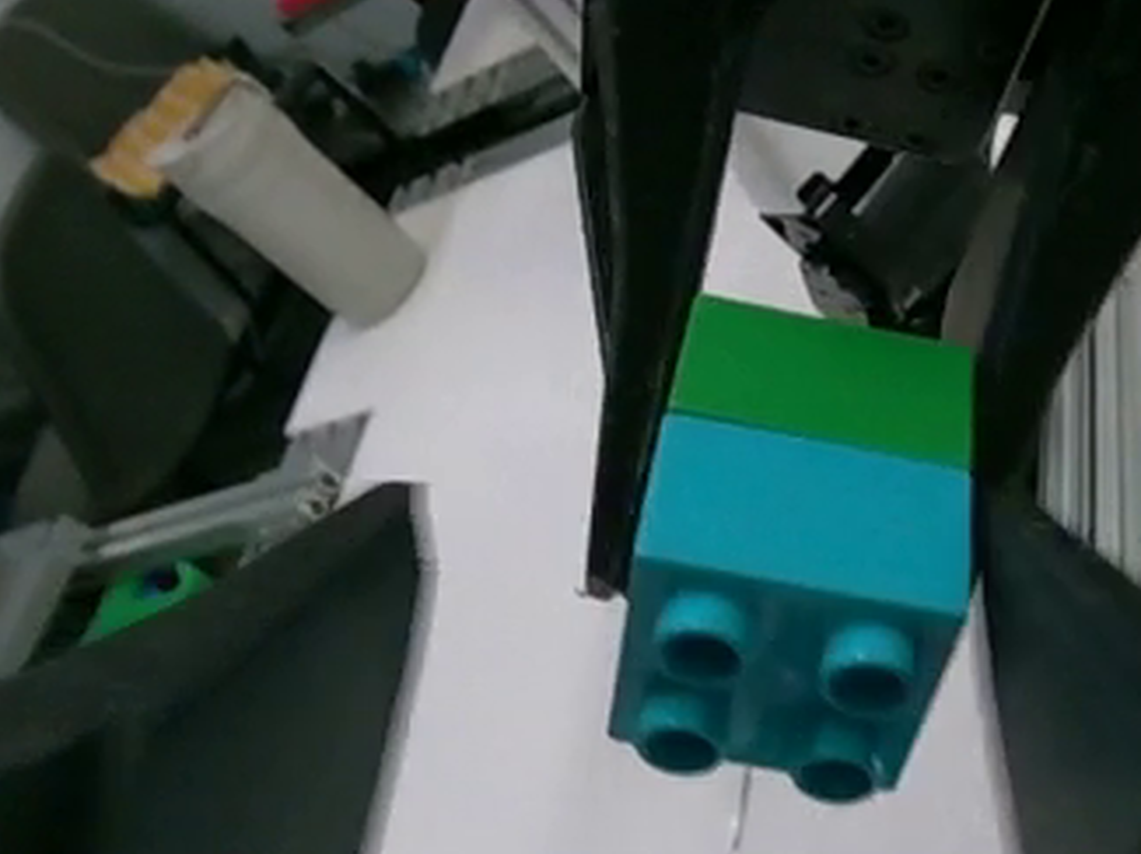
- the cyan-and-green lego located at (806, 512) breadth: 3.1 cm
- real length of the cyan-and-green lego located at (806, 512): 4.7 cm
